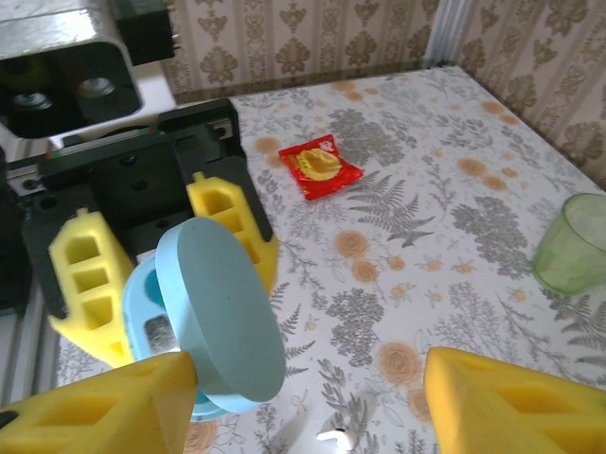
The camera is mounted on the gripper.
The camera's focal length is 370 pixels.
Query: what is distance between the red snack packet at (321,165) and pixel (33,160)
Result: roughly 15.3 inches
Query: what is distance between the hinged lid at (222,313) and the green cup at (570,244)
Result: roughly 14.9 inches
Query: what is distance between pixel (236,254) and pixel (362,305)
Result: roughly 11.6 inches
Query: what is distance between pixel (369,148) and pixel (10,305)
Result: roughly 19.2 inches
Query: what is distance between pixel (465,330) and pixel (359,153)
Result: roughly 11.5 inches
